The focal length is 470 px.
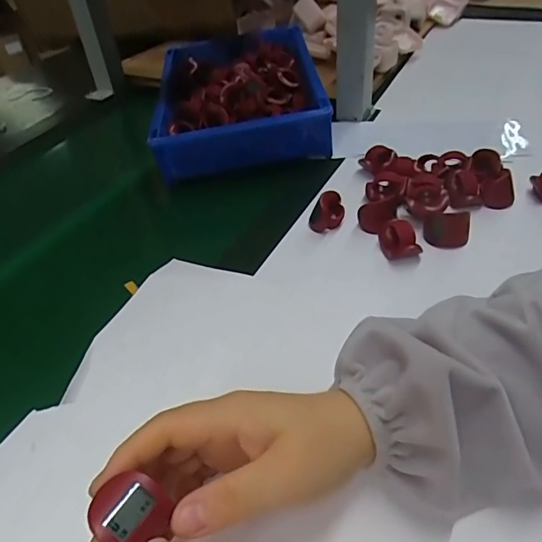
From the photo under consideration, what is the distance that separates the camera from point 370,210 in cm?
44.0

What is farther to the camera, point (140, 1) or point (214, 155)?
point (140, 1)

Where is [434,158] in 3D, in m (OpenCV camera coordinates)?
(0.172, -0.118, 0.493)

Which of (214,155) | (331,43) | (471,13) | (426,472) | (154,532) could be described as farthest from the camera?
(471,13)

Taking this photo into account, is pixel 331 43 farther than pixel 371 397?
Yes

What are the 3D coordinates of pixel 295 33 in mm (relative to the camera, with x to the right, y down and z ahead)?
(40, -380, 748)

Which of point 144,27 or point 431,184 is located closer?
point 431,184

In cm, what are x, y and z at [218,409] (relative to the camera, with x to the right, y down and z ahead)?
(-2.6, 6.9, 23.2)

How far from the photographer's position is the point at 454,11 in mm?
926

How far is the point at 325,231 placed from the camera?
18.00 inches

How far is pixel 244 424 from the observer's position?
0.228 metres

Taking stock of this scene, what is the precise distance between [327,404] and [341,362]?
0.033m

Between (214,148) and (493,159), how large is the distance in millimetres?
307

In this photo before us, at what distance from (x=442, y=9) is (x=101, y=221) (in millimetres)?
903

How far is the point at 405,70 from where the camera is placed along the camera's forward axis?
0.791m

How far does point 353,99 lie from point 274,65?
121mm

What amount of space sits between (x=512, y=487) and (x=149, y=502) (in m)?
0.184

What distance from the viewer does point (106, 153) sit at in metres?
1.302

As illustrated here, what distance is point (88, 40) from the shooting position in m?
0.785

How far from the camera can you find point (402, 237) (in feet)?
1.339

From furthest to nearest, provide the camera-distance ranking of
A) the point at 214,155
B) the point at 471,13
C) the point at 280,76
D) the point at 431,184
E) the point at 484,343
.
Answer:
the point at 471,13 > the point at 280,76 > the point at 214,155 > the point at 431,184 > the point at 484,343

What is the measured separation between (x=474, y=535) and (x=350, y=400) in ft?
0.316

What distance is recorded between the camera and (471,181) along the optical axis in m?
0.477
